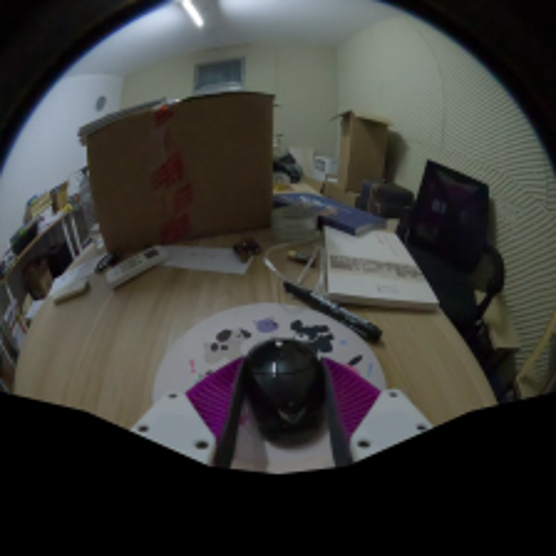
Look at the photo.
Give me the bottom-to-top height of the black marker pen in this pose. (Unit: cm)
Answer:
1.6 cm
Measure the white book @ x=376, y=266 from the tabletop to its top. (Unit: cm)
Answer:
1.9 cm
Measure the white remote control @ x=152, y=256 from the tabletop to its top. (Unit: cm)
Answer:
1.9 cm
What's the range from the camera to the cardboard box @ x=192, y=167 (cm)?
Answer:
36.3 cm
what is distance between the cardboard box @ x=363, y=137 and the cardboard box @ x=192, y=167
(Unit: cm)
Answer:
189.9 cm
